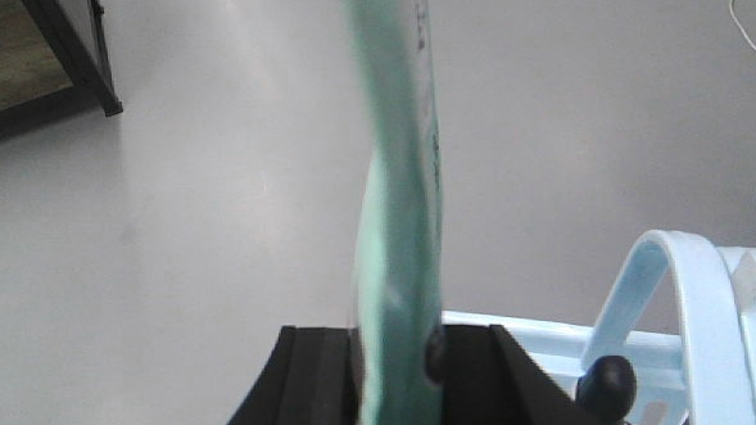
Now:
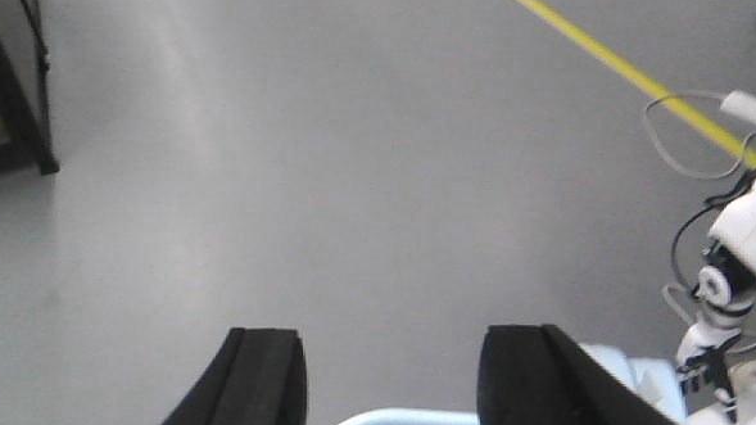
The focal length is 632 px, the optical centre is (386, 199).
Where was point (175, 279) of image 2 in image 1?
[241, 209]
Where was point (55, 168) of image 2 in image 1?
[119, 109]
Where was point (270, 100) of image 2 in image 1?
[321, 25]
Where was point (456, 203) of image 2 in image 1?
[521, 116]
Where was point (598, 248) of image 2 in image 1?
[679, 153]
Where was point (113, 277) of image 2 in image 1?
[183, 211]
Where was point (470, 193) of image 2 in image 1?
[536, 104]
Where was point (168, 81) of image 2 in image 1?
[219, 14]
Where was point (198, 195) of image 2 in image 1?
[257, 126]
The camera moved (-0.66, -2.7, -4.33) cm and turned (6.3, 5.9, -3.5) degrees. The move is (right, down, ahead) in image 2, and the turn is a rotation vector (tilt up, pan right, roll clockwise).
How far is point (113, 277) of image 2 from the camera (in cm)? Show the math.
Same point in image 1: (183, 211)
Lens distortion: small
With the camera's turn undone = (183, 211) rotated by (-6.3, -5.9, 3.5) degrees = (104, 268)
Disparity in x = 104 − 113 = -9 px, too small to triangulate
Depth by eye ≈ 151.7 cm
